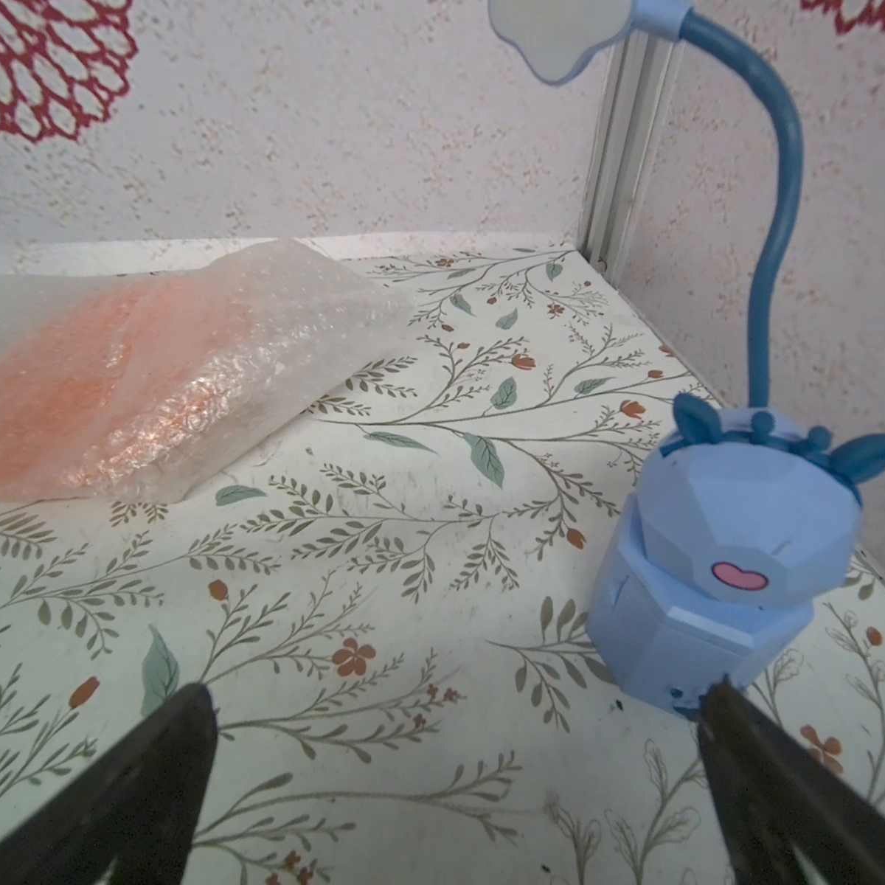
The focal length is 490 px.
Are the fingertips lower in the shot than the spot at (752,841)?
no
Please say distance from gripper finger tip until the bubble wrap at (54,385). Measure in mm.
approx. 259 millimeters
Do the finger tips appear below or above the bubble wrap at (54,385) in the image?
below
